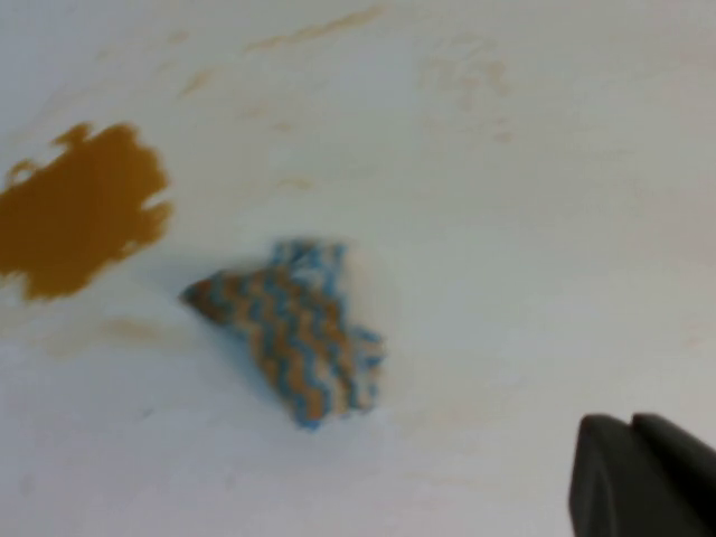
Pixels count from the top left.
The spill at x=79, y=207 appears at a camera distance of 44.0 cm.
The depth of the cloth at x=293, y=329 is 37.0 cm.
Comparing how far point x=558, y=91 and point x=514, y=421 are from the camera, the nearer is point x=514, y=421.
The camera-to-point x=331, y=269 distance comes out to 38.9 cm.
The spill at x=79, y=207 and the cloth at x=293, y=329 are 17.6 cm apart.
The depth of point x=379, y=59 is 46.5 cm.
